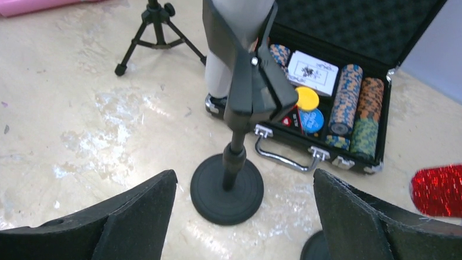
> Within 1 centimeter, is the end effector aimed at the white microphone at <218, 77>?
No.
> Ignoring left-right and up-down, how far ahead of the fingers along the gripper's axis is the white microphone at <218, 77> in cm?
11.5
> What's the spacing between the jaw tips and the glittery red microphone at <452, 189> in cm?
14.2
> Along the gripper's forward direction, how far do the fingertips have left to the round-base stand at <227, 188> in cm?
12.0
> What lateral offset do the fingertips have to make up to be aligned with the round-base stand at <227, 188> in cm?
left 2.4
